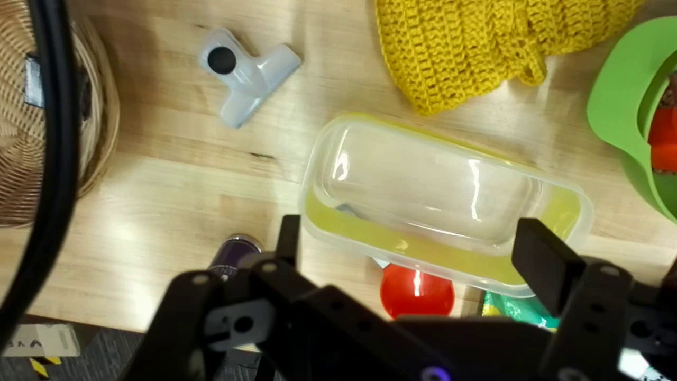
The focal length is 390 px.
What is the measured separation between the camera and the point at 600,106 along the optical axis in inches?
10.65

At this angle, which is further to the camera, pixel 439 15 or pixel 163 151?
pixel 163 151

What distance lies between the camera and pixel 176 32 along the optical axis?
33.5 centimetres

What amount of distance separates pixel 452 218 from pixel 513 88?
136 mm

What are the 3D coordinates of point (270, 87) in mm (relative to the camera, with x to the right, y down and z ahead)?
(-59, -89, 333)

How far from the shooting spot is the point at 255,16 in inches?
12.92

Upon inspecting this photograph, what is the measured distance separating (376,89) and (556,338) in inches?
11.64

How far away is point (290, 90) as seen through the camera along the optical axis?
35.2 cm

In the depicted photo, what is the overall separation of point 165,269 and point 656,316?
1.431 ft

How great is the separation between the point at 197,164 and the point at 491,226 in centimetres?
30.2

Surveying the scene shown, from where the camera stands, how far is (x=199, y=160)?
38.1 centimetres

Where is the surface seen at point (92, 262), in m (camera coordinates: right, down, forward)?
(-0.278, 0.081, 0.437)

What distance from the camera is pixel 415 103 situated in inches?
12.84

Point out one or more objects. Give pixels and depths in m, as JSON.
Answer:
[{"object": "likely red lid", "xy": [417, 292], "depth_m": 0.385}, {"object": "yellow container", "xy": [438, 198], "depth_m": 0.387}]

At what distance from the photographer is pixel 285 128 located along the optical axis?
1.201 ft

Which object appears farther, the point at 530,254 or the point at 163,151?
the point at 163,151

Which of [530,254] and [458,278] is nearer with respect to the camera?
[530,254]

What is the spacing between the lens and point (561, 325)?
8.6 centimetres
